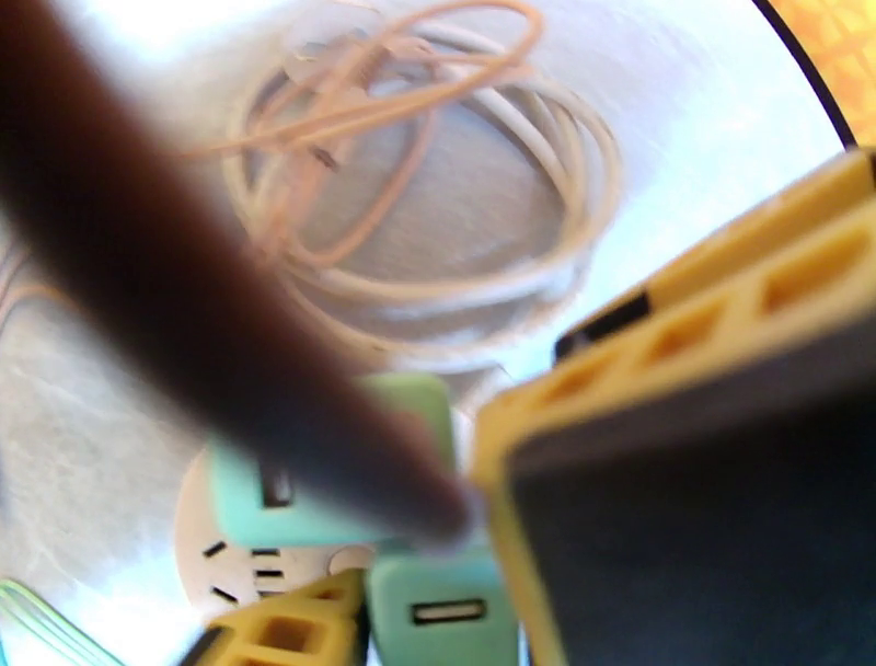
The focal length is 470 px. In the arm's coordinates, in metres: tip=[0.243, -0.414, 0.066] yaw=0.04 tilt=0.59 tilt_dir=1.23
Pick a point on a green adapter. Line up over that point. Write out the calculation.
Green adapter: pixel (444, 613)
Spot straight below the gripper: (452, 577)
Offset right in the picture ≈ -0.007 m
Offset up in the picture ≈ 0.002 m
Picture right, in the arm's axes = (cos(yaw), sin(yaw)) = (cos(0.04), sin(0.04)) = (0.999, 0.040)
Picture up, in the arm's axes = (-sin(yaw), cos(yaw)) = (-0.040, 0.999)
Move = offset right × picture right + offset up × picture up = -0.007 × (0.999, 0.040) + 0.002 × (-0.040, 0.999) = (-0.007, 0.002) m
Target = tip + move = (0.243, -0.414) + (-0.007, 0.002) = (0.236, -0.412) m
Distance to move = √((-0.007)² + 0.002²) = 0.007 m
Lined up before the move (within 0.02 m)? 0.007 < 0.02, so yes
